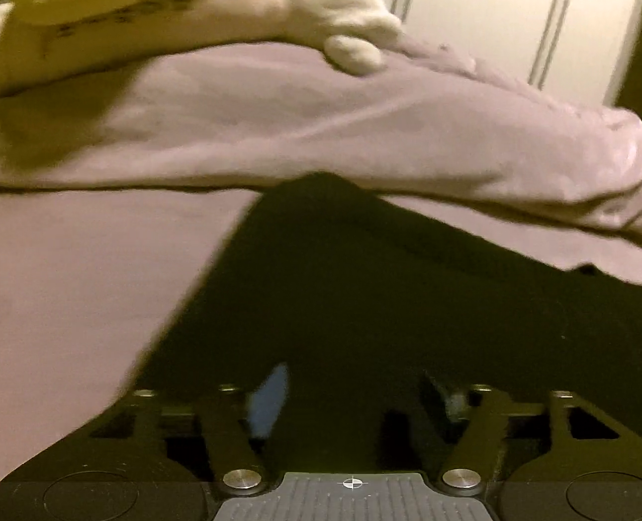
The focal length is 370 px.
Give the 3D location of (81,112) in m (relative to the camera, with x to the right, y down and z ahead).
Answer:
(-0.271, -0.169, 0.332)

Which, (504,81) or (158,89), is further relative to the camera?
(504,81)

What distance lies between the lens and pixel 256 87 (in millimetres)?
376

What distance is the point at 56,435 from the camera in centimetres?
15.3

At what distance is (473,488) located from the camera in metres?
0.054

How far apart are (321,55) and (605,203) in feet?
1.463

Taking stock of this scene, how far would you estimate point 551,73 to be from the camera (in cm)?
152.8

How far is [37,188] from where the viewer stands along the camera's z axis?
0.335 m

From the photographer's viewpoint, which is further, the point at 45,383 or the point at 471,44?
the point at 471,44

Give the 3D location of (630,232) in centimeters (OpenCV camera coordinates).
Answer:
(47.9, -5.4, 43.4)

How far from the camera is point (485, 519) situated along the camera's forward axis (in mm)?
46

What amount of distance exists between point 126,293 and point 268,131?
0.734 feet

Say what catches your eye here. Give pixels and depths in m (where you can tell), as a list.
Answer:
- pale plush toy [201,8]: 0.351 m
- purple bed sheet [62,271]: 0.250 m
- bunched purple duvet [350,127]: 0.390 m
- black garment [400,311]

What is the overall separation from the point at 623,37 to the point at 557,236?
1.983m

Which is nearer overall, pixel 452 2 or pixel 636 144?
pixel 636 144

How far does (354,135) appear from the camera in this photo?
15.29 inches

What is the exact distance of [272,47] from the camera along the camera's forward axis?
422 millimetres

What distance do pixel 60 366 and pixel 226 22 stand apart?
16.10 inches
